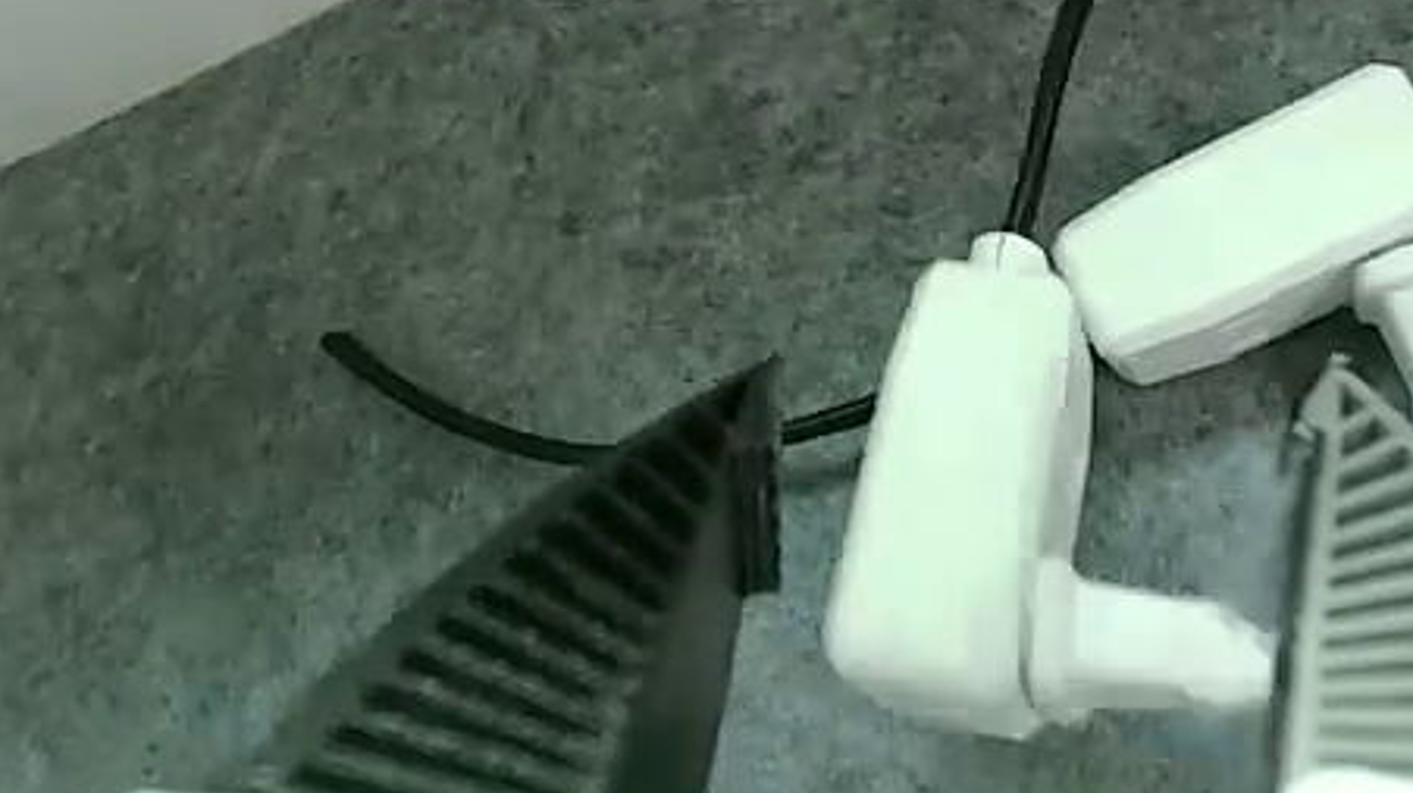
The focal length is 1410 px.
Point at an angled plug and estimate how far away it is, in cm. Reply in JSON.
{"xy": [1261, 224], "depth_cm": 18.1}
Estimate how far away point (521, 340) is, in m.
0.232
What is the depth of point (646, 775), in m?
0.090
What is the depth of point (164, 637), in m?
0.230
